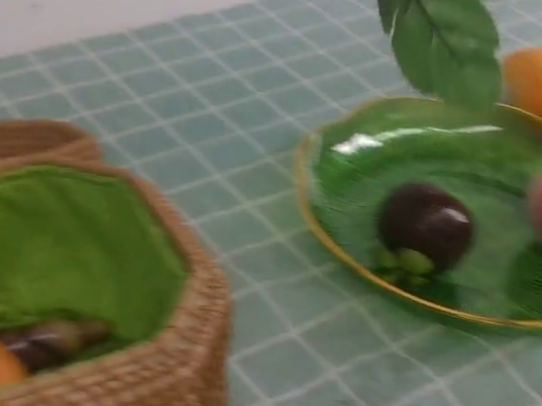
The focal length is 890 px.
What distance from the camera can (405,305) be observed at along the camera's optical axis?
60.2 centimetres

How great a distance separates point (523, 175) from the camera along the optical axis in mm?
710

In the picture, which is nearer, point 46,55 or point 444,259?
point 444,259

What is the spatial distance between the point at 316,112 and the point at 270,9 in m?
0.219

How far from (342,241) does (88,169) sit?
23.1 cm

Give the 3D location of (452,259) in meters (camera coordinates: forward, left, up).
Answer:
(0.588, -0.119, -0.038)

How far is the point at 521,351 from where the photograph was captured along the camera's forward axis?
22.75 inches

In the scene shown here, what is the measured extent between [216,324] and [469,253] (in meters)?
0.257

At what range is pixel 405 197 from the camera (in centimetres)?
58.7

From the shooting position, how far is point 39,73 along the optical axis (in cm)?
81.4

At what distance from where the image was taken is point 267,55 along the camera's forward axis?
890 mm

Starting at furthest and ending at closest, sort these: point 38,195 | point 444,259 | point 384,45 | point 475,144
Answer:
point 384,45 > point 475,144 > point 444,259 > point 38,195

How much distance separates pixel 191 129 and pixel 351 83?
18.0 cm

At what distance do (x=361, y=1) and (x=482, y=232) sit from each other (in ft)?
1.423

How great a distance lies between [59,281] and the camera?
492mm

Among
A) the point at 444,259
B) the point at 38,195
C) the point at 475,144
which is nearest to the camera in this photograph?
the point at 38,195

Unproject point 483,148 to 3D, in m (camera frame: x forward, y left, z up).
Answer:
(0.715, -0.168, 0.043)

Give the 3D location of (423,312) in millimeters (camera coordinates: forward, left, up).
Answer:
(597, -102, -74)

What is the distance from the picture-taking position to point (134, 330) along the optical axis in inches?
18.78

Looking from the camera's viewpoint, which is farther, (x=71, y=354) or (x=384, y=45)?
(x=384, y=45)

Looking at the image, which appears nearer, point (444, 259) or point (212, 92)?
point (444, 259)

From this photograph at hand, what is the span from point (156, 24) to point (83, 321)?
1.611 feet

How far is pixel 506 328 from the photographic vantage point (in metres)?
0.540
